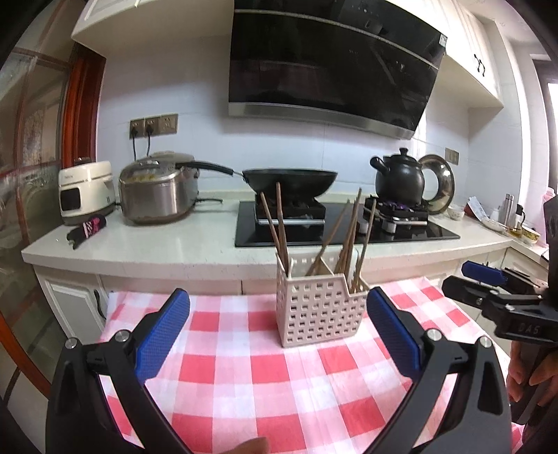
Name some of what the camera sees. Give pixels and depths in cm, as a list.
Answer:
- white basket (319,310): 30.2 cm

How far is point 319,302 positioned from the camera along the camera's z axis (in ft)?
0.972

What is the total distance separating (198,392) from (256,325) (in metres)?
0.174

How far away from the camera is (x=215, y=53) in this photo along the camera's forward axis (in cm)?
70.7

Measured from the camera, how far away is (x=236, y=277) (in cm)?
41.6

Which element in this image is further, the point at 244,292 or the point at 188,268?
the point at 244,292

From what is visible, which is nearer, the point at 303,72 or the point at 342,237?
the point at 342,237

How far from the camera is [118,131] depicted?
0.750 metres

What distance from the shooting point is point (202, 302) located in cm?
42.6

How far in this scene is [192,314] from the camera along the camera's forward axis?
38.7 centimetres

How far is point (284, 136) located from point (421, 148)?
2.739ft

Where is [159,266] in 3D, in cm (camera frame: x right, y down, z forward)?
(-24.2, 7.5, 38.6)

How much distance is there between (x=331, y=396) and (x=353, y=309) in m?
0.146

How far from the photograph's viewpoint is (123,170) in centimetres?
53.8

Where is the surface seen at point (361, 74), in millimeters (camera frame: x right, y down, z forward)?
(330, -616, 642)

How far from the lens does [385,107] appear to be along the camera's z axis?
0.754 m

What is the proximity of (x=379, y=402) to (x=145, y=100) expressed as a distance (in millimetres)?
1253

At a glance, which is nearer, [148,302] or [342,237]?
[148,302]
